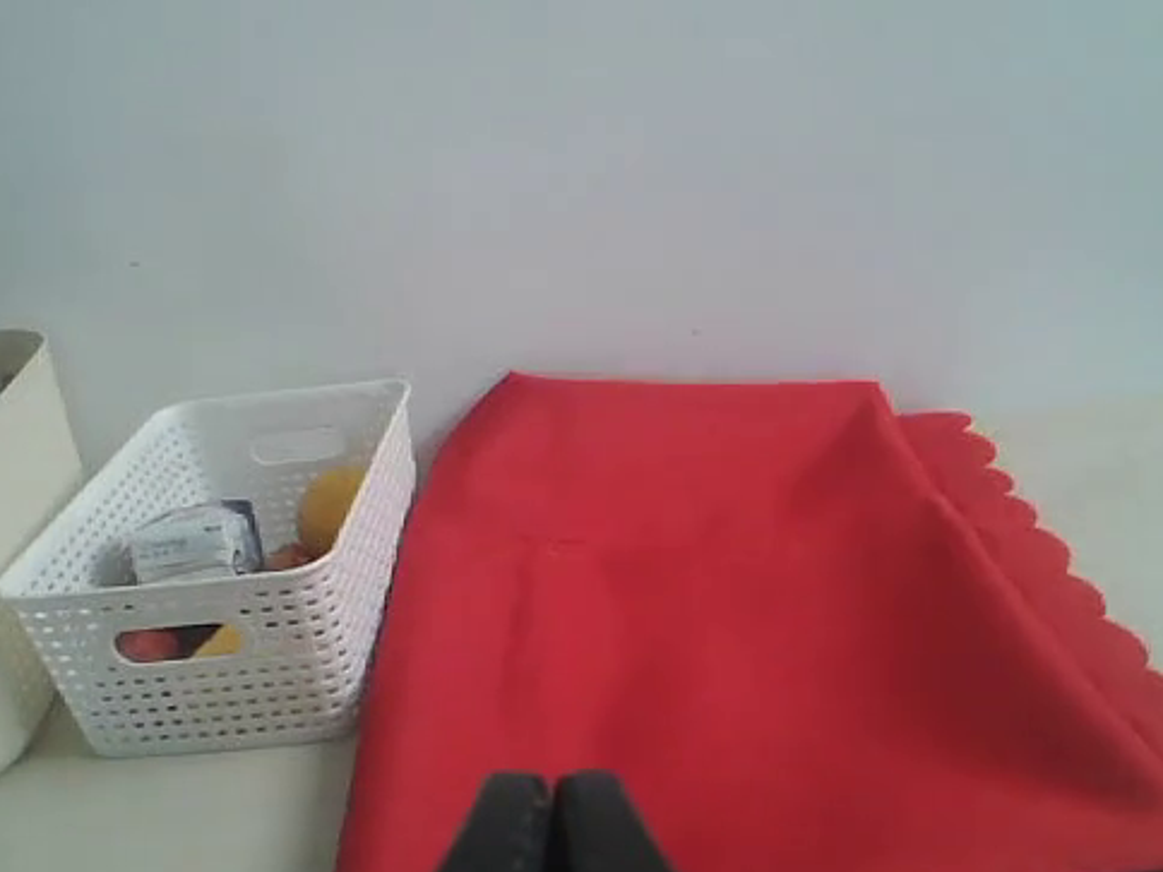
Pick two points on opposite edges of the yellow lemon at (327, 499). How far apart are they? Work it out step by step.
True size ≈ 4.5 cm
Opposite edges: (306, 546), (342, 467)
Size in the image = sqrt((342 - 306)^2 + (546 - 467)^2) = 87 px
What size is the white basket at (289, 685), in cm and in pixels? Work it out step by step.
True size ≈ 17.0 cm
Opposite edges: (1, 596), (393, 556)
Size in the image = sqrt((393 - 1)^2 + (596 - 556)^2) = 394 px
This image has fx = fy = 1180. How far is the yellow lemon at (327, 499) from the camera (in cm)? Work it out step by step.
Depth = focal length * true size / size in the image = 1180 * 4.5 / 87 = 61.0 cm
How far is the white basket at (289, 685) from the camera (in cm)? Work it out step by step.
Depth = focal length * true size / size in the image = 1180 * 17.0 / 394 = 50.9 cm
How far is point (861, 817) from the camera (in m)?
0.403
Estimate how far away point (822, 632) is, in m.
0.515
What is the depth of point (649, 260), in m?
0.658
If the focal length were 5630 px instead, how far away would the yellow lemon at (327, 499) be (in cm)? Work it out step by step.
Depth = focal length * true size / size in the image = 5630 * 4.5 / 87 = 291.2 cm
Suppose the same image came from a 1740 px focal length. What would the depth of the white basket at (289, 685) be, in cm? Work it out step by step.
Depth = focal length * true size / size in the image = 1740 * 17.0 / 394 = 75.1 cm
